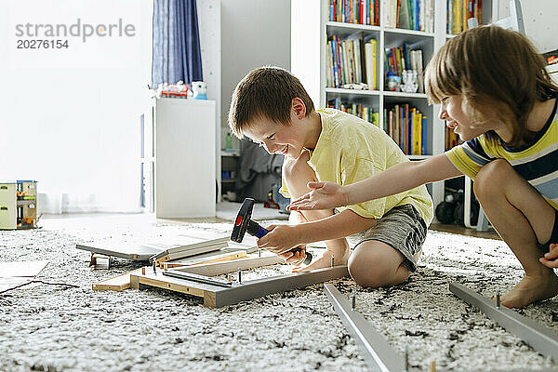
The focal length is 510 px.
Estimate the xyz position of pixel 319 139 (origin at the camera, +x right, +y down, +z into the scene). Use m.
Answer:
(0.09, -0.10, 1.15)

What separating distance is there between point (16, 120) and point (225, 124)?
5.25ft

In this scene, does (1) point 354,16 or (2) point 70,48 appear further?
(2) point 70,48

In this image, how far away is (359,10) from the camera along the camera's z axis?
8.51 ft

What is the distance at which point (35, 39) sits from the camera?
10.8 feet

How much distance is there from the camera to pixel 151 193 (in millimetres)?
3246

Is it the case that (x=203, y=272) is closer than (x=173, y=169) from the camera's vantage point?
Yes

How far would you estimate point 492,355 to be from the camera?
0.67m

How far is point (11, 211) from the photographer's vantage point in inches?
89.0

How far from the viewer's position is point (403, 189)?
0.95 metres

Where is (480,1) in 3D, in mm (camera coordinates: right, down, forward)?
(1085, -995, 2773)

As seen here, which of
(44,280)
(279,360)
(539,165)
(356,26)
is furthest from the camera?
(356,26)

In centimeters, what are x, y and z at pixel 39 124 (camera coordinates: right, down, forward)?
(-153, -40, 329)

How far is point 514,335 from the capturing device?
747 millimetres

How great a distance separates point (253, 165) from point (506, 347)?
3.28 metres

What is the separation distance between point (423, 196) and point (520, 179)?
42cm

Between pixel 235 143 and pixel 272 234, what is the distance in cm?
332

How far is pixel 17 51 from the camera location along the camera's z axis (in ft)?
10.7

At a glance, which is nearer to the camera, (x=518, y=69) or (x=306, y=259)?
(x=518, y=69)

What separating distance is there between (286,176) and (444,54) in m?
0.62

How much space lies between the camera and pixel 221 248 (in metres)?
1.39

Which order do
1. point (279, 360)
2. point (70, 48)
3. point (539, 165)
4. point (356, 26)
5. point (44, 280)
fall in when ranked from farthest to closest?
1. point (70, 48)
2. point (356, 26)
3. point (44, 280)
4. point (539, 165)
5. point (279, 360)

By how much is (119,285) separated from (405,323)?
0.58 meters
